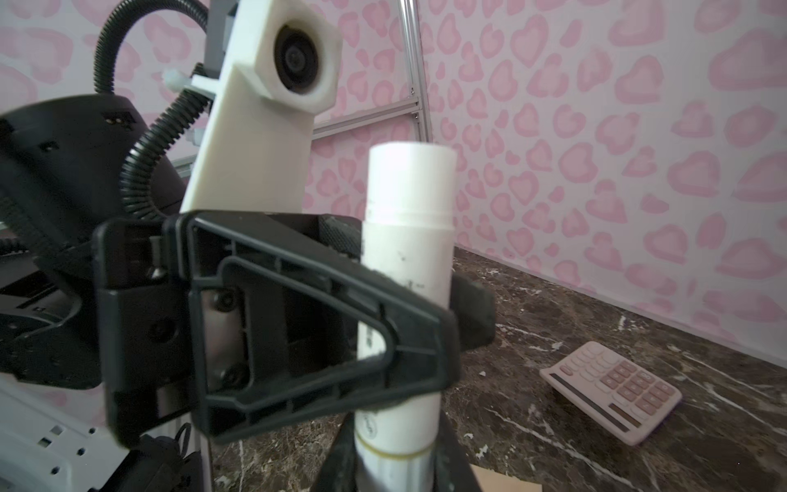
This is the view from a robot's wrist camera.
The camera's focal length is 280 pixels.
If the calculator were moved farther out on its current side of the gripper, which way would it go in the image, right or left? Return JSON. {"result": "right"}
To line up the gripper with the calculator, which way, left or right, should the gripper be moved in the camera's view? Return JSON. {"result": "right"}
